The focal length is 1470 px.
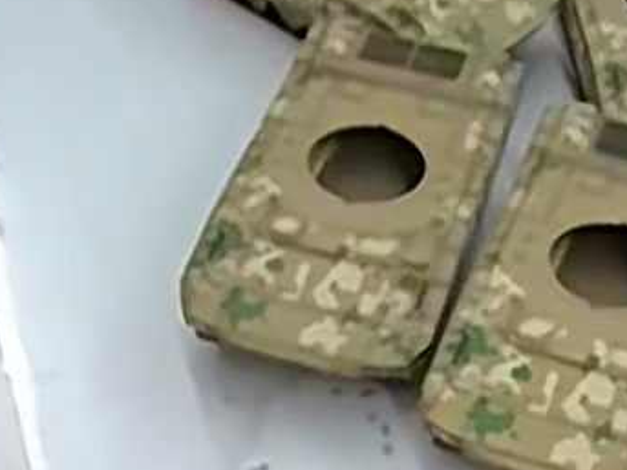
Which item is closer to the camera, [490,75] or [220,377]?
[220,377]

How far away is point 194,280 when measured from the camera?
0.934ft

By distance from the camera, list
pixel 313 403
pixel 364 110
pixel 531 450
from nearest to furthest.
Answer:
pixel 531 450, pixel 313 403, pixel 364 110

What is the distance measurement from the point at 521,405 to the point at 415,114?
0.081 meters

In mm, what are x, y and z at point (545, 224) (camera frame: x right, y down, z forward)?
(47, -2, 298)

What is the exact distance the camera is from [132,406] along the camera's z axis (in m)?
0.287

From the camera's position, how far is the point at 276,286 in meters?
0.284

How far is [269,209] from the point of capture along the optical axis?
296mm

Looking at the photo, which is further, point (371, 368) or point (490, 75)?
point (490, 75)

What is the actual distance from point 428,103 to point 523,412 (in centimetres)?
8.6

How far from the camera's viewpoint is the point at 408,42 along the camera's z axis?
33.8 cm

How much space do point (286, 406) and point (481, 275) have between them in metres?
0.046

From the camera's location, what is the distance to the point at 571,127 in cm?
31.7

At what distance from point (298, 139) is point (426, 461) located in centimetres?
7.5

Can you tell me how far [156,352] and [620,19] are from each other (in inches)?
5.50

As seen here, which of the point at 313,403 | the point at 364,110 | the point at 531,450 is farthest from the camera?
the point at 364,110

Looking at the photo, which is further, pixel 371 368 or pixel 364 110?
pixel 364 110

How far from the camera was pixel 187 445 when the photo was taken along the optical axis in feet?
0.922

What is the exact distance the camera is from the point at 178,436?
0.282 m

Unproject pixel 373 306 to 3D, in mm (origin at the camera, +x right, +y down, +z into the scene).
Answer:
(12, 14, 280)

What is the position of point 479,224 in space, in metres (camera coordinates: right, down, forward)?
(0.034, -0.002, 0.296)

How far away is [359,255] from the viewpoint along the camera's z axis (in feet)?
0.940

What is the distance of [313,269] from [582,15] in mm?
109
